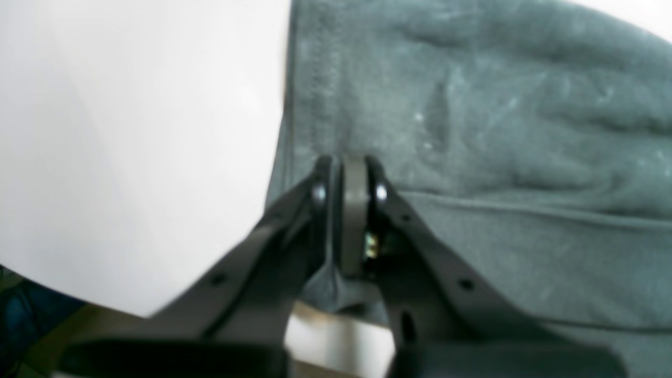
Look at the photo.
- Estimate how far from the lens the t-shirt located at 472,131 is.
[1] 75 millimeters
[2] 124 millimeters
[3] 205 millimeters
[4] 45 millimeters
- 2
- What's the as-the-crow-flies distance from the t-shirt located at 472,131 to the spot at pixel 438,105 in mm?
- 19 millimeters
- In this picture, how far from the camera is the spot at pixel 438,105?
[1] 234 millimeters
[2] 124 millimeters
- 2
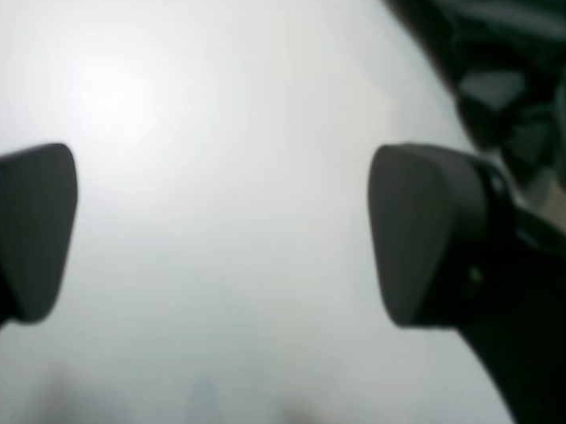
- Estimate how far from the lens the spot at pixel 169,315 is.
[1] 183 millimeters
[2] 517 millimeters
[3] 109 millimeters
[4] 308 millimeters
- 1
- What's the as-the-crow-flies distance from the spot at pixel 474,0 to the spot at pixel 210,168?
[1] 762 millimeters
[2] 82 millimeters
[3] 172 millimeters
[4] 362 millimeters
- 3
- In this picture, how far from the camera is the spot at pixel 481,273?
[1] 14 millimeters
[2] 73 millimeters
[3] 42 millimeters
[4] 25 millimeters
- 2
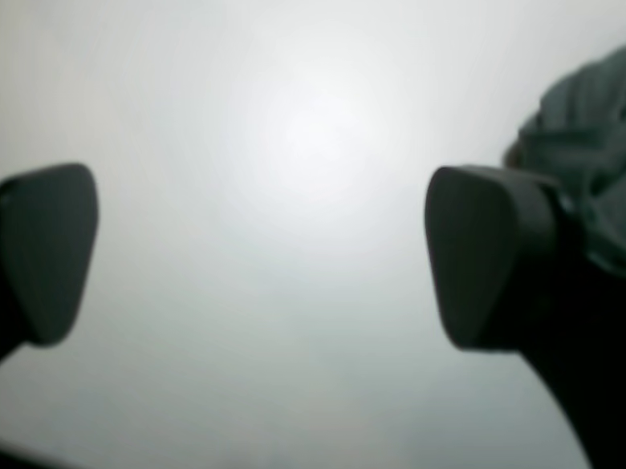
- Estimate how far from the lens the spot at pixel 289,47 is.
[1] 450 millimeters
[2] 1142 millimeters
[3] 282 millimeters
[4] 717 millimeters
- 3
- What's the as-the-crow-flies distance from the spot at pixel 545,304 to the spot at pixel 293,333?
[1] 162 millimeters
[2] 82 millimeters
- 1
- In this picture, how far from the camera is the spot at pixel 245,438?
[1] 26 millimeters
[2] 51 millimeters
[3] 102 millimeters
[4] 202 millimeters
- 4
